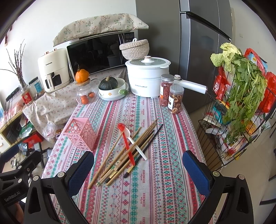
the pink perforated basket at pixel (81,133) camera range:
27.7cm
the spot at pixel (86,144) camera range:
31.2cm
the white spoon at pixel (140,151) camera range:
32.5cm
